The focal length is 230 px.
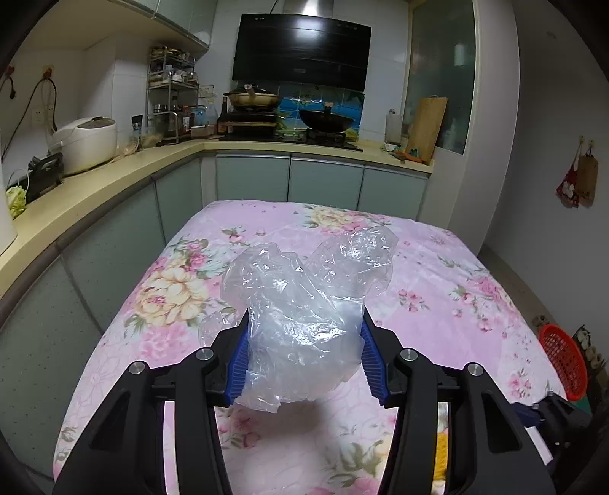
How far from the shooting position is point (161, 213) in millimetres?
698

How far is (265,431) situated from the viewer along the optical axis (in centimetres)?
15.4

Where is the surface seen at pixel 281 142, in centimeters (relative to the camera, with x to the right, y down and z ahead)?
(-10.7, -52.7, 103.7)

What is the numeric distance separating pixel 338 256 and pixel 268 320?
47 mm

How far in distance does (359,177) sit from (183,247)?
0.955 m

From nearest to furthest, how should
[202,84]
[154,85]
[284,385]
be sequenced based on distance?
1. [284,385]
2. [154,85]
3. [202,84]

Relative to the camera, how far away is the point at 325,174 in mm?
1086

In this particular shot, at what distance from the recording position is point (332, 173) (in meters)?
1.088

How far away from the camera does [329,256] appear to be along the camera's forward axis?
0.380 ft

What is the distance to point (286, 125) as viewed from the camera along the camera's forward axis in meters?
1.431

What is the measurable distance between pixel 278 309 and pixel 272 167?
106.4cm

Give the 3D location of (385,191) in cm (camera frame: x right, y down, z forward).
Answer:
(42.2, -32.1, 114.4)

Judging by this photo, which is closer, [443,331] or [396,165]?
[443,331]

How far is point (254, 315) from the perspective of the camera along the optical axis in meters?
0.091

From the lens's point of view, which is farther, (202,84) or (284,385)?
(202,84)

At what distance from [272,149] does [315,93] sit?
0.695 m

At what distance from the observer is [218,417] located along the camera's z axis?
0.519ft

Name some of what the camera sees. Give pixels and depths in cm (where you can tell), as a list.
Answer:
- rice cooker [85, 143]
- red trash basket [561, 364]
- kitchen counter [114, 168]: 54.7 cm
- crumpled clear plastic bag [305, 305]
- pink floral table cover [437, 289]: 34.3 cm
